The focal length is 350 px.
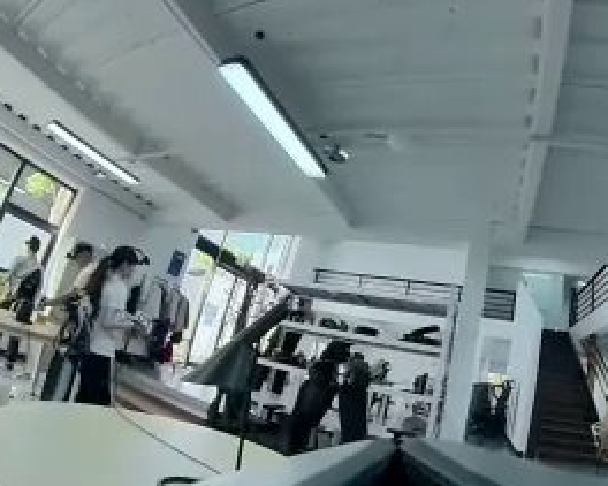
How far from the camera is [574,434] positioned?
314.0cm

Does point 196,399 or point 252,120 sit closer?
point 252,120

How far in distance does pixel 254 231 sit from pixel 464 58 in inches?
112.29

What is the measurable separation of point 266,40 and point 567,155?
1.84m

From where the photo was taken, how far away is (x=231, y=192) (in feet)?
12.04

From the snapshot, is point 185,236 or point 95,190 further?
point 185,236

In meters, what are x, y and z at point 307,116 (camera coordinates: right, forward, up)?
(0.006, 2.191, 0.814)

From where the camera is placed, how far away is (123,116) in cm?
278.1

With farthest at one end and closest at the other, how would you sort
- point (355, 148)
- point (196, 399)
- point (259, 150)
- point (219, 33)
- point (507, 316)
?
point (507, 316) → point (196, 399) → point (259, 150) → point (355, 148) → point (219, 33)

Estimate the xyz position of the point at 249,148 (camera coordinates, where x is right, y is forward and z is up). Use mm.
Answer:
(-440, 2767, 747)

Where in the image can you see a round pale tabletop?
(67, 452)

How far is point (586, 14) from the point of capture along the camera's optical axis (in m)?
0.95

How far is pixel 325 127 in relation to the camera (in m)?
2.24

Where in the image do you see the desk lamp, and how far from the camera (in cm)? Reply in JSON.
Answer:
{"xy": [240, 353], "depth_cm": 73.5}

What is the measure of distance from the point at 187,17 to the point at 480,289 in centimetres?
263.5

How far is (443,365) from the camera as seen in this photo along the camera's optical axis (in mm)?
2224

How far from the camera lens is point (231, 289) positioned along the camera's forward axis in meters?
5.03

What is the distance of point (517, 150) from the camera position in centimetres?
182.4

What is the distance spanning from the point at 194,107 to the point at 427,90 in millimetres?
1613
